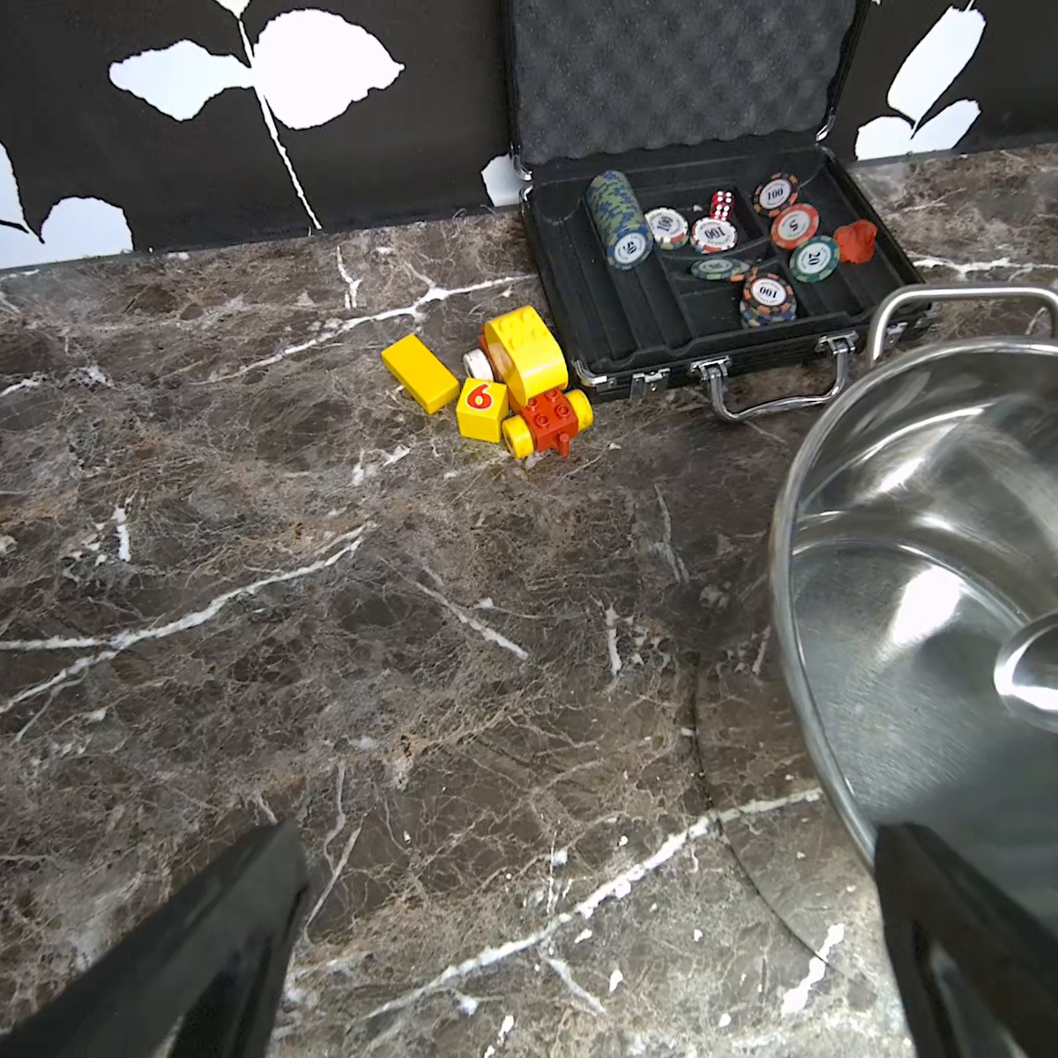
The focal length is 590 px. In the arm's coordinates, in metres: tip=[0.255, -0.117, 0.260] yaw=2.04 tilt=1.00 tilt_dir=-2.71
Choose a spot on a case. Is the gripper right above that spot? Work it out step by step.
Case: at (634, 311)
Spot straight below the gripper: (559, 874)
Gap right in the picture: about 0.050 m
Gap up in the picture: about 0.366 m
Picture right, in the arm's axes = (cos(yaw), sin(yaw)) = (cos(2.04), sin(2.04)) = (-0.452, 0.892)
Picture up, in the arm's axes = (-sin(yaw), cos(yaw)) = (-0.892, -0.452)
Move = gap right * picture right + gap up * picture up = 0.050 * (-0.452, 0.892) + 0.366 * (-0.892, -0.452) = (-0.349, -0.121) m
Target = tip + move = (0.255, -0.117) + (-0.349, -0.121) = (-0.094, -0.238) m
Length of the move = sqrt((-0.349)^2 + (-0.121)^2) = 0.369 m
Lined up (within 0.02 m)? 0.369 >= 0.02, so no
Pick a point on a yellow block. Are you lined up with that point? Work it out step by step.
Yellow block: at (481, 410)
Spot straight below the gripper: (559, 874)
Gap right in the picture: about -0.060 m
Gap up in the picture: about 0.257 m
Picture right, in the arm's axes = (cos(yaw), sin(yaw)) = (cos(2.04), sin(2.04)) = (-0.452, 0.892)
Picture up, in the arm's axes = (-sin(yaw), cos(yaw)) = (-0.892, -0.452)
Move = gap right * picture right + gap up * picture up = -0.060 * (-0.452, 0.892) + 0.257 * (-0.892, -0.452) = (-0.202, -0.170) m
Target = tip + move = (0.255, -0.117) + (-0.202, -0.170) = (0.053, -0.287) m
Length of the move = sqrt((-0.202)^2 + (-0.170)^2) = 0.264 m
Lined up (within 0.02 m)? 0.264 >= 0.02, so no
